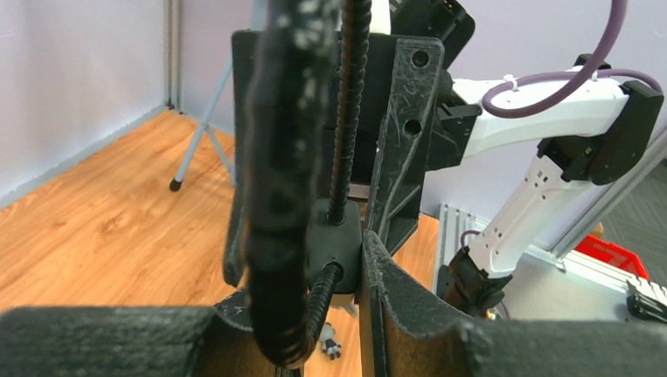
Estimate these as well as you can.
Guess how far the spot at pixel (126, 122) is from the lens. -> Around 84.5 cm.
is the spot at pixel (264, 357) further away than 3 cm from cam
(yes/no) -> Yes.
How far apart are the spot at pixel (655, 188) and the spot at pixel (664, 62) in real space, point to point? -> Around 381.6 cm, point to point.
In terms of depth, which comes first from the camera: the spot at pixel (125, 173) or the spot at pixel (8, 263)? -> the spot at pixel (8, 263)
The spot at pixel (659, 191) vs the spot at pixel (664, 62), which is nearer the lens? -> It looks like the spot at pixel (664, 62) is nearer.
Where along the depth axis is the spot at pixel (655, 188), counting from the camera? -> Maybe 351.0 cm.
